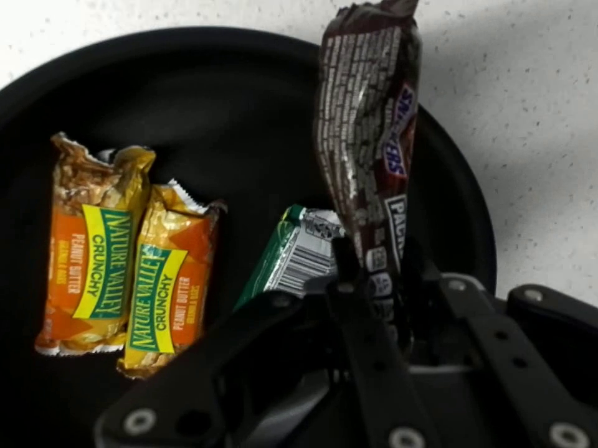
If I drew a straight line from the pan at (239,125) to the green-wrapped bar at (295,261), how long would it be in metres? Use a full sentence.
The direct distance between the pan at (239,125) and the green-wrapped bar at (295,261) works out to 0.078 metres.
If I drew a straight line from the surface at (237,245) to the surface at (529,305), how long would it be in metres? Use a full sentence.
The direct distance between the surface at (237,245) and the surface at (529,305) works out to 0.178 metres.
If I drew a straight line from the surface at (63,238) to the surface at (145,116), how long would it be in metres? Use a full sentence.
The direct distance between the surface at (63,238) and the surface at (145,116) works out to 0.072 metres.
